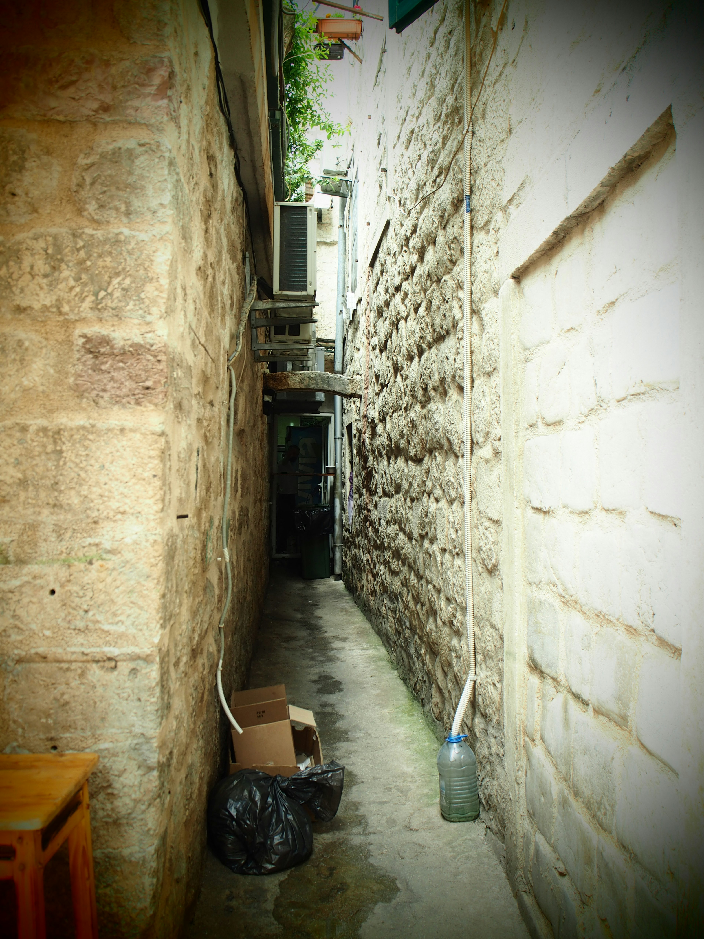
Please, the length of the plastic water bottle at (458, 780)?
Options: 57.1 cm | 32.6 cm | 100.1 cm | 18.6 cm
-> 32.6 cm
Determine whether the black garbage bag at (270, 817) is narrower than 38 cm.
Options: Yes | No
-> No
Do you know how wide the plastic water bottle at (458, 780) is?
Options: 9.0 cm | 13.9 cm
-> 13.9 cm
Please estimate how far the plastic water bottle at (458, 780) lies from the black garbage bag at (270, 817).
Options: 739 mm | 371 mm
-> 739 mm
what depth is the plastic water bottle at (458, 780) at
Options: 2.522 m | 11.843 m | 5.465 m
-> 2.522 m
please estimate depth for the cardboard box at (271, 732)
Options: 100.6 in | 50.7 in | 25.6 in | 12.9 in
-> 100.6 in
